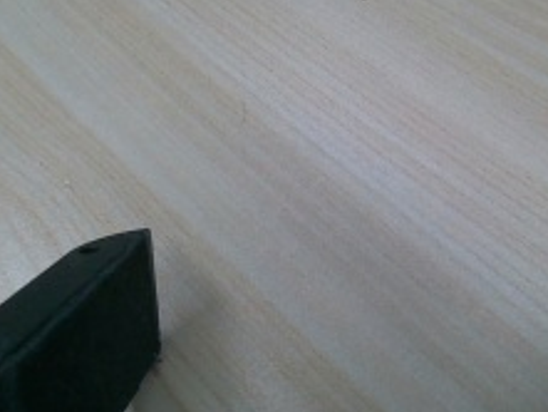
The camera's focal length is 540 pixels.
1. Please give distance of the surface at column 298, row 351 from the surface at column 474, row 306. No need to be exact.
3 cm
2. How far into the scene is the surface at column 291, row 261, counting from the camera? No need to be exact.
11 cm
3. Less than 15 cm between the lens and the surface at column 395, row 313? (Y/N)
Y
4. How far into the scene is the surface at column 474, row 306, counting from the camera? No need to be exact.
10 cm
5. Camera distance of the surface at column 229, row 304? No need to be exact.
10 cm
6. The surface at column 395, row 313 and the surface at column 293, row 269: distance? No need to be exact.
2 cm
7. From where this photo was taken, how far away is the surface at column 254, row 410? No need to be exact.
9 cm
